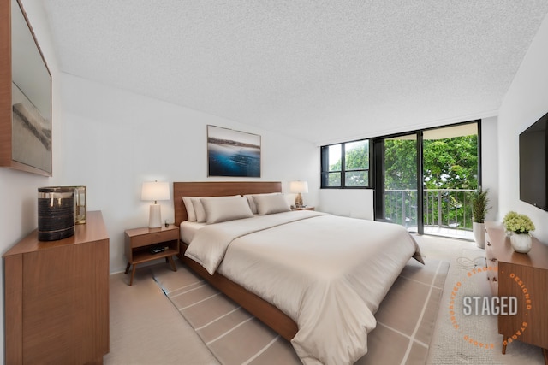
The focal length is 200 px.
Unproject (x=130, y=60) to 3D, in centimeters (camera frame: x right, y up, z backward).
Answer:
(-143, 122, -200)

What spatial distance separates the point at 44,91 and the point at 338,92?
2.82 meters

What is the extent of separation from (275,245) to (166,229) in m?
1.59

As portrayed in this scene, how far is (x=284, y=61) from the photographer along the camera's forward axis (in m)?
2.00

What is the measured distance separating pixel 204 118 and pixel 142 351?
302 cm

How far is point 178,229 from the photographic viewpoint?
266cm

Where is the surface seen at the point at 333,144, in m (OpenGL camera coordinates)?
(1.67, 1.05, -5.61)

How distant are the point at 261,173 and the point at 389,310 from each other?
312 cm

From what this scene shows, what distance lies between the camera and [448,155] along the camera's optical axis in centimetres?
470

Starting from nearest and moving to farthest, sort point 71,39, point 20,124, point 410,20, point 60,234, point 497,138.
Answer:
point 20,124 < point 60,234 < point 410,20 < point 71,39 < point 497,138

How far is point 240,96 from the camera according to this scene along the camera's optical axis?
9.09 feet

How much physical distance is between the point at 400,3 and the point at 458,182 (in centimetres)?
464

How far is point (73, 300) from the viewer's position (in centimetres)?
108

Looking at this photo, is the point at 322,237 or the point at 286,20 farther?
the point at 322,237

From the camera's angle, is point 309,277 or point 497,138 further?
point 497,138

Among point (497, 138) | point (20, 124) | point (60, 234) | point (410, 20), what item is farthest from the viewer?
point (497, 138)

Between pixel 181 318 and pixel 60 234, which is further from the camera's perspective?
pixel 181 318

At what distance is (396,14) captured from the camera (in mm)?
1428

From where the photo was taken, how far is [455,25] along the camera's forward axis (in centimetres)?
152

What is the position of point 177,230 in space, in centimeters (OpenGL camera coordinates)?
(-127, -63, -265)

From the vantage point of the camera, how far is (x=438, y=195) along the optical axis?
15.1 ft

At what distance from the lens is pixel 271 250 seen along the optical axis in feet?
5.57

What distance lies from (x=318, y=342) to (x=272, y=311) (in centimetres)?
45
